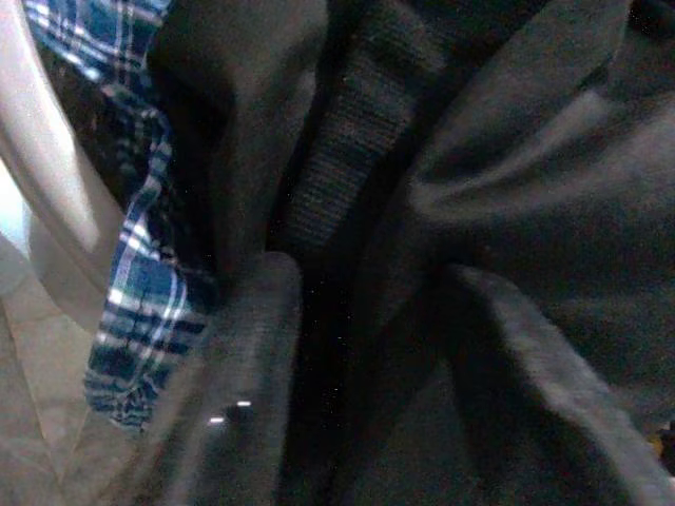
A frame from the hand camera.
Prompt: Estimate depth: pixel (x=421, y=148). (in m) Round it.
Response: 0.10 m

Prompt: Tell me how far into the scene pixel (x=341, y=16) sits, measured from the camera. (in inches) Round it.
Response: 4 in

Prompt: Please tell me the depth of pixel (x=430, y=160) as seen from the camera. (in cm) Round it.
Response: 9 cm

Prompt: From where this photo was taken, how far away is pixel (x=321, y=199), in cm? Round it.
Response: 10 cm

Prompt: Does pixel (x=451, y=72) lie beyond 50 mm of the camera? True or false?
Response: true

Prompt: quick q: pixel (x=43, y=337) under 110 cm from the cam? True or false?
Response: true

